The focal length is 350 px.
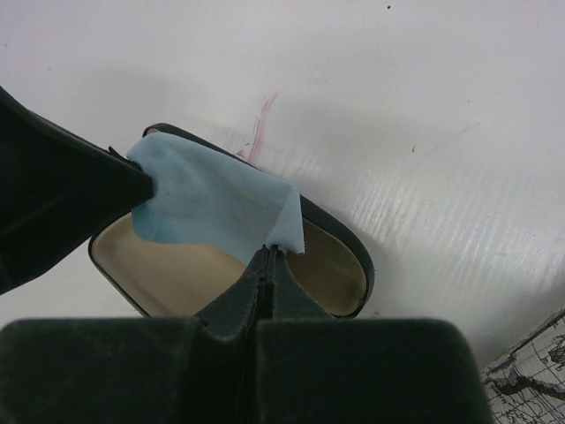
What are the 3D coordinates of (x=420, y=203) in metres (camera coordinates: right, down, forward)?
(0.070, -0.005, 0.178)

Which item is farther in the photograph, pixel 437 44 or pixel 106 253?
pixel 106 253

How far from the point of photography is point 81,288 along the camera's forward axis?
0.273 meters

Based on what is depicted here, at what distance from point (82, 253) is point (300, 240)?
22.0 centimetres

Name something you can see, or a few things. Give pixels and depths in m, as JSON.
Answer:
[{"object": "case", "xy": [340, 265], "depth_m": 0.153}, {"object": "cloth", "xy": [212, 199], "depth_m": 0.187}]

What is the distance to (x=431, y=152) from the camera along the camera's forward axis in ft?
0.586

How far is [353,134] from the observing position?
0.646ft

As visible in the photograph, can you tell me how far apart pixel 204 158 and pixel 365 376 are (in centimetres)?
16.2

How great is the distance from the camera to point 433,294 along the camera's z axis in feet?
0.559

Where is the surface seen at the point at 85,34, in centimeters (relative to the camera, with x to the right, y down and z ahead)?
(-18.1, -16.3, 31.0)

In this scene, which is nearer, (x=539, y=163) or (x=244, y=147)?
(x=539, y=163)

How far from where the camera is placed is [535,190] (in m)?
0.158

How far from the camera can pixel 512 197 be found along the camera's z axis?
0.161m

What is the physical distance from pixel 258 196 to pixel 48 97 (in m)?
0.278

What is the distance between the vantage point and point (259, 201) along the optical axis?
6.67 inches

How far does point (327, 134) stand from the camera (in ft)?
0.668

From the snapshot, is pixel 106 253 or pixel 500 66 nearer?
pixel 500 66

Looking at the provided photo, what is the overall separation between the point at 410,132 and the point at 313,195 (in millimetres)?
63
